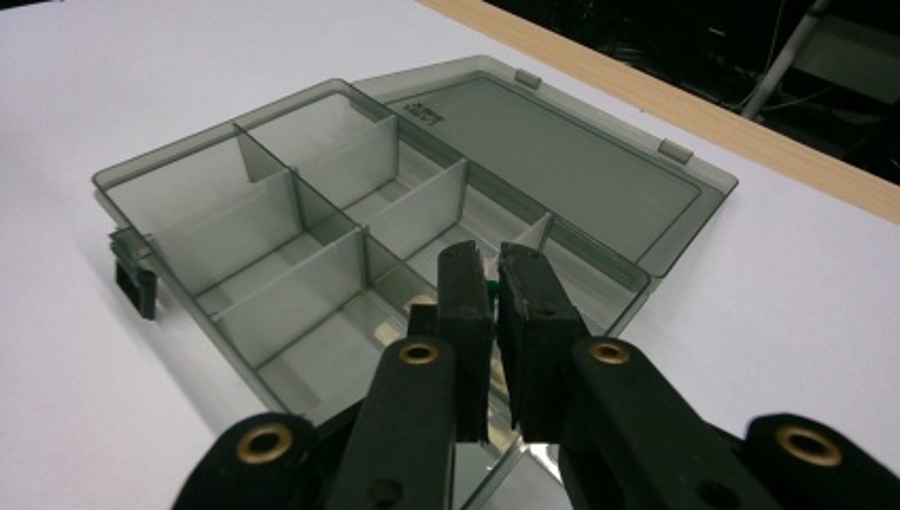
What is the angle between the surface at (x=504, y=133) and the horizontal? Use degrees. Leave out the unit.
4
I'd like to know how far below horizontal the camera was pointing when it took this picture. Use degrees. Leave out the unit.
49
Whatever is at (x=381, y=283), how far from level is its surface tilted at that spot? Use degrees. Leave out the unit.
89
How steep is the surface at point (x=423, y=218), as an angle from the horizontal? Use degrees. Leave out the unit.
89
